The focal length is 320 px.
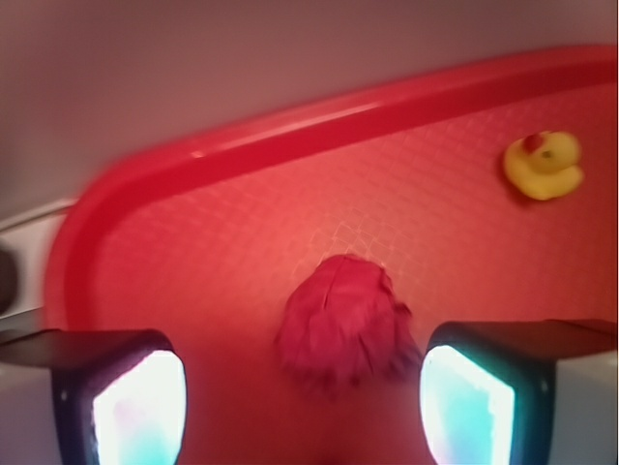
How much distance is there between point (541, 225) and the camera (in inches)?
5.82

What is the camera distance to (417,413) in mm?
134

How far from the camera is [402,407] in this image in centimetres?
13.5

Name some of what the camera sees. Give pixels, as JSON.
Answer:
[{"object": "red paper", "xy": [342, 324]}]

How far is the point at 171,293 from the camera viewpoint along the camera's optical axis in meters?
0.148

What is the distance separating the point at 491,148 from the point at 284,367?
0.147m

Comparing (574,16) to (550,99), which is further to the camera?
(550,99)

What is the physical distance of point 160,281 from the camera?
15.0 cm

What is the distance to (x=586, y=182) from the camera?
0.152 metres

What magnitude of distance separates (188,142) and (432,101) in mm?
123

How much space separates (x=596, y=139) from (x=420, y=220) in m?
0.114

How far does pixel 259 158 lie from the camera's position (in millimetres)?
158

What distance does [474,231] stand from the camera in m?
0.148

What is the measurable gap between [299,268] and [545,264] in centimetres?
11.8

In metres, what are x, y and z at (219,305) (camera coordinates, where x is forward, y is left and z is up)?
(0.146, 0.034, -0.031)

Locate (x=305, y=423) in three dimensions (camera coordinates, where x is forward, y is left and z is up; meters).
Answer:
(0.135, -0.005, -0.080)
